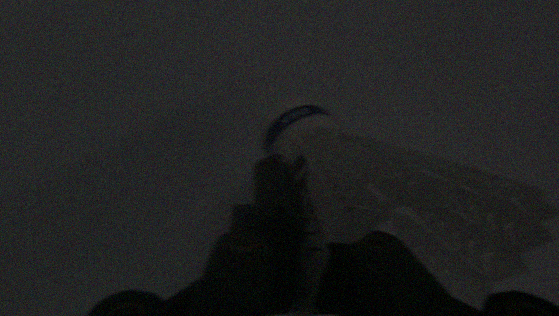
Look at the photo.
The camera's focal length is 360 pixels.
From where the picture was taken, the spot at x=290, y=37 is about 0.21 meters away.
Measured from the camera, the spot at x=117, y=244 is 0.13 meters away.
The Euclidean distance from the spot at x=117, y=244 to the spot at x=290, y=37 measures 0.14 meters.
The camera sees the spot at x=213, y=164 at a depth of 0.16 meters.
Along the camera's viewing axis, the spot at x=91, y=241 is 0.13 meters out.
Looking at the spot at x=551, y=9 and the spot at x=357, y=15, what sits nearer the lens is the spot at x=357, y=15.
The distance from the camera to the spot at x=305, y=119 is 0.13 meters.
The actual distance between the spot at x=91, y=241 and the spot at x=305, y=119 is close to 0.09 meters.
